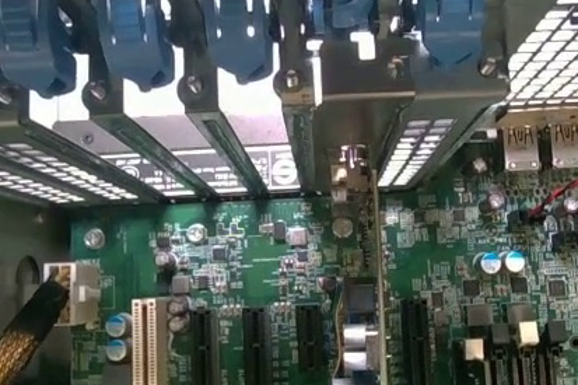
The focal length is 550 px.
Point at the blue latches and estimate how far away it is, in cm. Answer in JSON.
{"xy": [241, 25], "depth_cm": 10.3}
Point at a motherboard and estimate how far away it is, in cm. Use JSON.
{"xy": [269, 256], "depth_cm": 22.0}
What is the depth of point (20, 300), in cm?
19.9
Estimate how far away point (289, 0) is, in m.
0.11
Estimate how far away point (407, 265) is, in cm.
21.8
